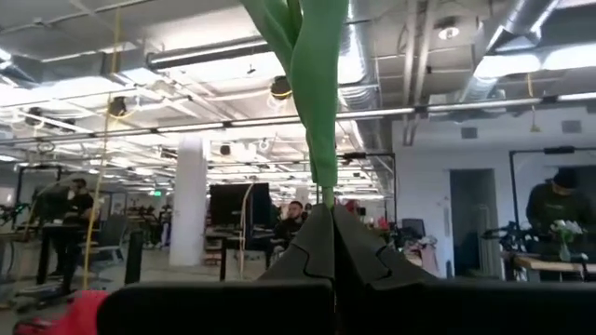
The estimated depth of the leaves at [312, 56] from the camera is 0.10 m.
The camera sees the spot at [117, 128] at a depth of 4.77 m.
Of the spot at [128, 46] and the spot at [230, 163], the one with the larger depth is the spot at [230, 163].
Looking through the camera, the spot at [115, 193] is about 4.89 m away.
Given the spot at [36, 200] and the spot at [96, 164], the farther one from the lens is the spot at [96, 164].
